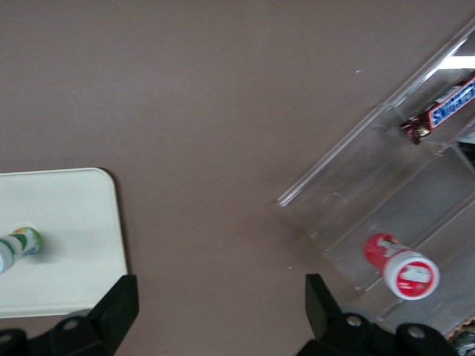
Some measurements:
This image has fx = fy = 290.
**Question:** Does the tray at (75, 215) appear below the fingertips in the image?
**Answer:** No.

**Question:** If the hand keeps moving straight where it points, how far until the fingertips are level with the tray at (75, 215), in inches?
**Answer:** About 13.1 inches along the axis.

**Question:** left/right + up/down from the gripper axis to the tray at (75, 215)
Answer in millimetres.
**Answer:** Shift 280 millimetres left and 55 millimetres down.

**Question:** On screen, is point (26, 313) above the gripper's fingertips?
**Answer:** No.

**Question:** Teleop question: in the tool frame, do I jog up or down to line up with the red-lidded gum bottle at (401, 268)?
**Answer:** The gripper should go down.

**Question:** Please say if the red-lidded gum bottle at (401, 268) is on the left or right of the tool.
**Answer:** Right, as far as I can tell.

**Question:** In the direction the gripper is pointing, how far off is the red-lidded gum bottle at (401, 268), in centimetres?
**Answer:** 16.2 centimetres or so.

